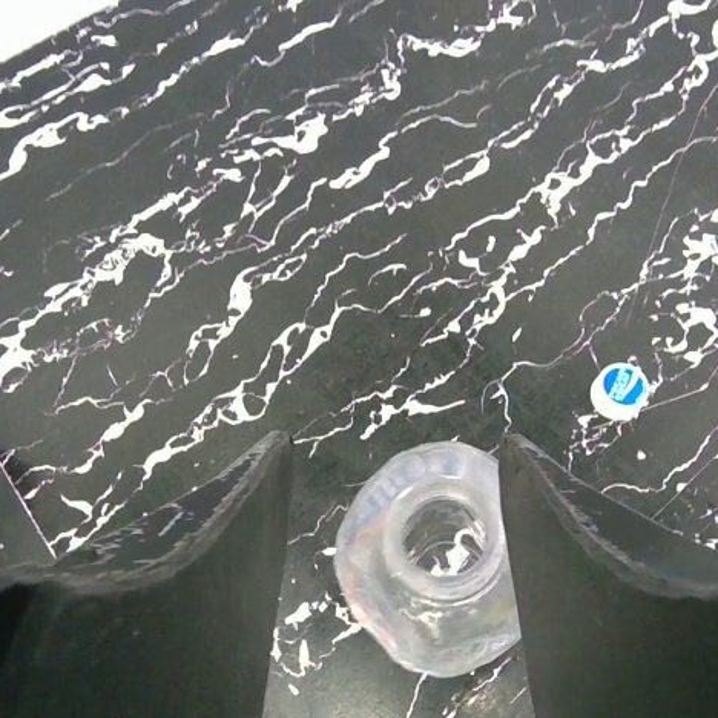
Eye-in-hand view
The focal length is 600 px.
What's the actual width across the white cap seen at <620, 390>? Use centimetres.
3 cm

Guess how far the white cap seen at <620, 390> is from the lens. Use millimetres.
344 mm

